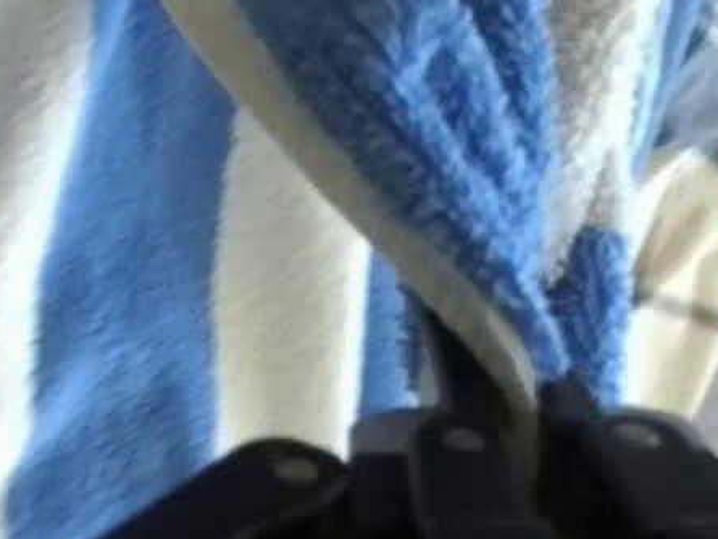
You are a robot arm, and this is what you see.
Distance between the surface at <276, 315> and the surface at <701, 86> please
8.7 inches

Distance between the surface at <144, 300> and the surface at <220, 354> please
1.7 inches

Distance between the surface at <4, 75> and the surface at <530, 459> please
7.3 inches

Depth-wise, which is further back, the surface at <701, 86> or the surface at <530, 459>?
the surface at <701, 86>

What's the camera's distance to the surface at <220, 354>?
14.7 inches

So which is further, the surface at <4, 75> or the surface at <276, 315>?
the surface at <276, 315>

Is the separation between the surface at <144, 300> and the camera under 6 inches?
no

Guess how far the surface at <191, 120> is from the lens.
13.2 inches

